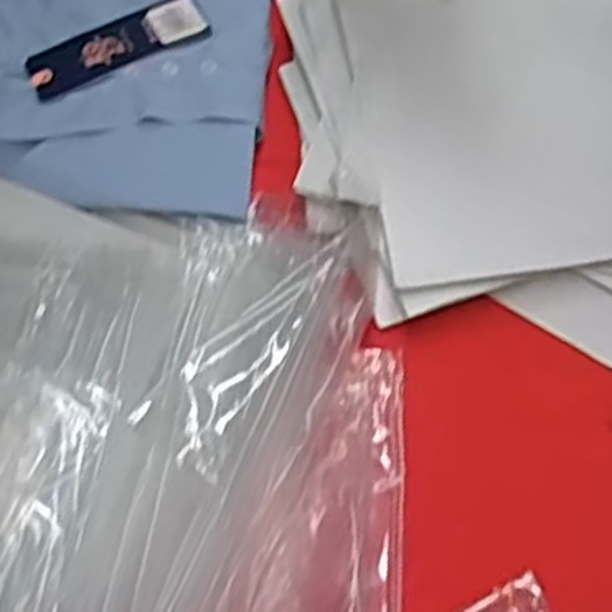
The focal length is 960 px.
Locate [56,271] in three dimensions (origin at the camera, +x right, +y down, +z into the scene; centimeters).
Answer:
(-14.2, -2.1, 55.3)

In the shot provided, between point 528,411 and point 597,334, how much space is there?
61mm

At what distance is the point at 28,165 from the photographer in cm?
58.2

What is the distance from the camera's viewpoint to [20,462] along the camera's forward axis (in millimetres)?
486

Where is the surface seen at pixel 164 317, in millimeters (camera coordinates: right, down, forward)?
(-77, 5, 526)

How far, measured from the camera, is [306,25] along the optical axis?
0.628 meters

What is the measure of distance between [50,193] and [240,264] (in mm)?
123

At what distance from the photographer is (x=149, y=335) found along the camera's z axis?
520mm

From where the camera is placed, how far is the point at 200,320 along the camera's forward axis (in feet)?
1.750

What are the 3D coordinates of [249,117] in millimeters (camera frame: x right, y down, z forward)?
(-35, -118, 593)

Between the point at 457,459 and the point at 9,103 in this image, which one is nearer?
the point at 457,459

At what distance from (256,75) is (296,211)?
9.5cm

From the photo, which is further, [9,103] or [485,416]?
[9,103]

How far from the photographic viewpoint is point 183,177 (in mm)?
582

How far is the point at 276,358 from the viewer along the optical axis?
1.608 ft

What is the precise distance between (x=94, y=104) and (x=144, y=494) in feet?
0.815

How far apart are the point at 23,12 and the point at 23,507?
0.352 m

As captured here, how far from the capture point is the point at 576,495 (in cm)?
51.5

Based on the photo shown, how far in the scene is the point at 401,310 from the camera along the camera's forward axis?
1.786 ft

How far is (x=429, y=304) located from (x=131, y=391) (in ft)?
0.556
